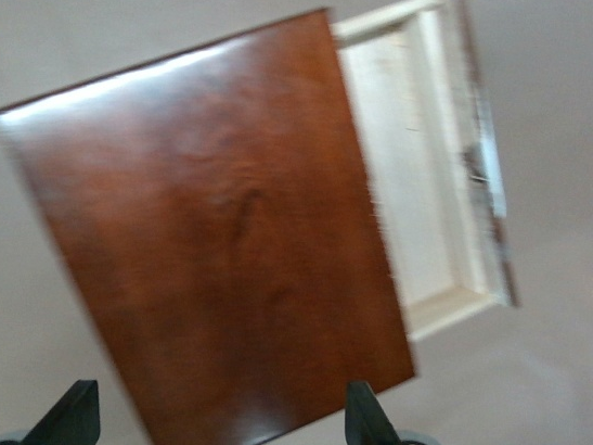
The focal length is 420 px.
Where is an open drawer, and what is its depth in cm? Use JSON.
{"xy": [420, 174], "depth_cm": 46.5}
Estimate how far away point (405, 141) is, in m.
0.453
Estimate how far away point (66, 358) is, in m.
0.552
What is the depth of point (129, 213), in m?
0.323
